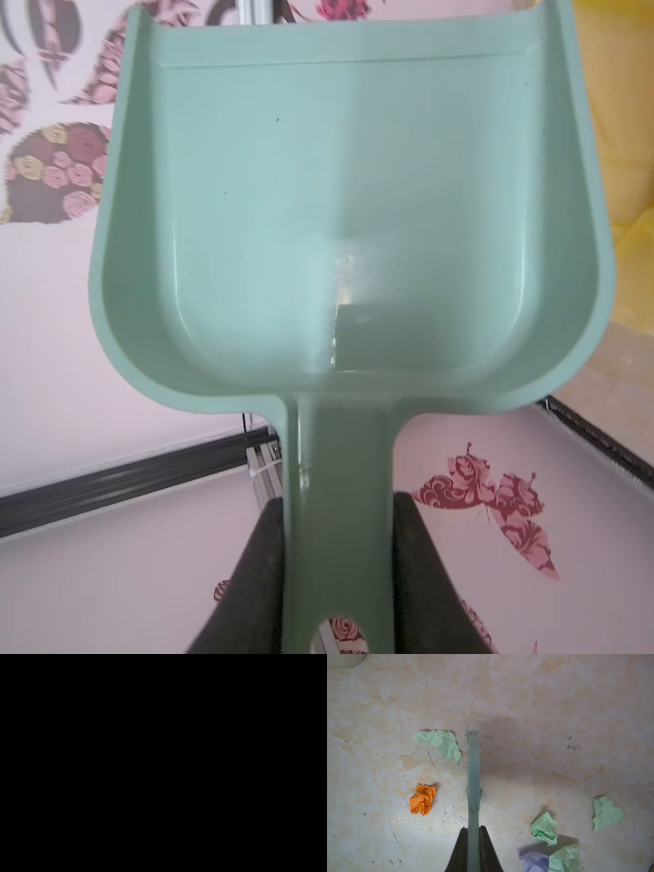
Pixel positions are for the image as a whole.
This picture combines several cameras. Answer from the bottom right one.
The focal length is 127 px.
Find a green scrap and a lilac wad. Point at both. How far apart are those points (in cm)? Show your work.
Green scrap: at (440, 743), depth ≈ 22.2 cm
Lilac wad: at (535, 865), depth ≈ 20.7 cm
Gap across the image ≈ 24.7 cm
Depth gap = 22.2 − 20.7 = 1.5 cm
Total distance = √(gap across the image² + depth gap²) = √(24.7² + 1.5²) = 24.7 cm
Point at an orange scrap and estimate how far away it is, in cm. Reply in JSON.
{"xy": [423, 799], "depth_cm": 20.7}
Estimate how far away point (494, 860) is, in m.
0.06
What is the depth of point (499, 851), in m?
0.22
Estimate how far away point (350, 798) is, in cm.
22.0
